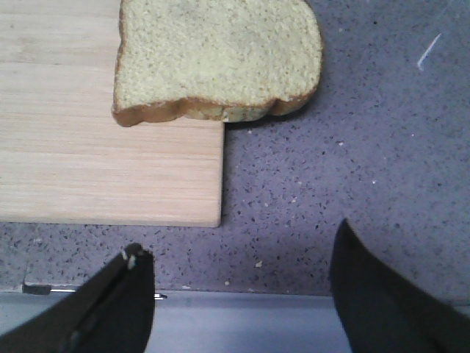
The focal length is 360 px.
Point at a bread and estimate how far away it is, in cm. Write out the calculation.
Location: (228, 60)
Edge pixels: (117, 63), (320, 63)
Span in the image = 320 − 117 = 203 px
True span ≈ 13.7 cm
Distance = focal length × true span / span in the image = 360 × 13.7 / 203 = 24.3 cm
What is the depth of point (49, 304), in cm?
21.4
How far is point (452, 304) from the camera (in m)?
0.22
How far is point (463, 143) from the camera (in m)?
0.26
